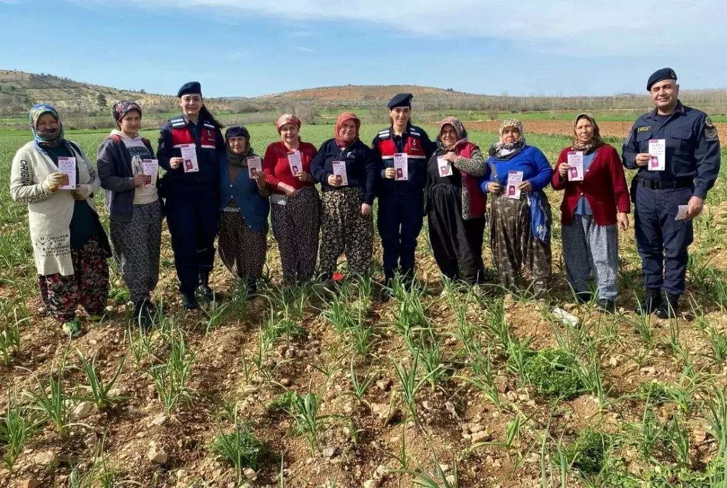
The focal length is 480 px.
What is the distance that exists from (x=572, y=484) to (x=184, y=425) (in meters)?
2.29

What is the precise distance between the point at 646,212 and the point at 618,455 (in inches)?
97.7

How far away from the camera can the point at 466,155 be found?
4.55 m

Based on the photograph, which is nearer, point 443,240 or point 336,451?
point 336,451

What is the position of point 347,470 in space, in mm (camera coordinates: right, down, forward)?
(-90, 1272, 2664)

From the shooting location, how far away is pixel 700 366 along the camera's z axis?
3.39 meters

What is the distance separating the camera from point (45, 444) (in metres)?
2.82

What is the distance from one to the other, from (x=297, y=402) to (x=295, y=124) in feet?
9.29

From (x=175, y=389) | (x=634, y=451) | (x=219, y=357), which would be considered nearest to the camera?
(x=634, y=451)

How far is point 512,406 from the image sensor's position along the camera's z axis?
299 cm

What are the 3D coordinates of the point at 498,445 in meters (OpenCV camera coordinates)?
(0.78, 1.17, 2.75)

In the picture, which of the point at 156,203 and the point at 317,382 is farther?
the point at 156,203

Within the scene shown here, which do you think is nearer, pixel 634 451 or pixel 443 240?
pixel 634 451

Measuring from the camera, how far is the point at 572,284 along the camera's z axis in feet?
15.5

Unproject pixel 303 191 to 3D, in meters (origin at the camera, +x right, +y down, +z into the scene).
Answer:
(-0.62, -0.54, 4.92)

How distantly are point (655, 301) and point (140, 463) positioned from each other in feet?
14.5

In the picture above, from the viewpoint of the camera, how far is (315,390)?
3.45m

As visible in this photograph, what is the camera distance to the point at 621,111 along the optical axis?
57594mm

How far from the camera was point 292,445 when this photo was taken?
9.45 feet

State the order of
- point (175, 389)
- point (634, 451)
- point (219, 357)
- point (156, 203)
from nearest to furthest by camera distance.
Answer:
1. point (634, 451)
2. point (175, 389)
3. point (219, 357)
4. point (156, 203)

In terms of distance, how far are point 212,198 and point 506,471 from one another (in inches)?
141

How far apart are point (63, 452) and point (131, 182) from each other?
2.27 metres

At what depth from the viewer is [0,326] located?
163 inches
